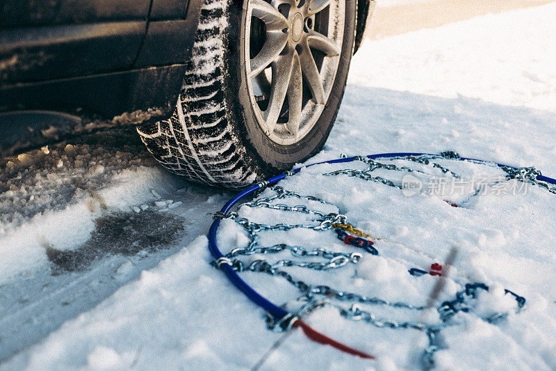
(1) Compute the real length of the wheel spoke at (295, 97).
1) 1.9ft 2) 0.6ft 3) 1.0ft
Solution: 2
(2) Checking: how far is the wheel spoke at (295, 97) from my camera right now?
1) 4.0ft 2) 19.2ft 3) 41.8ft 4) 8.8ft
Solution: 1
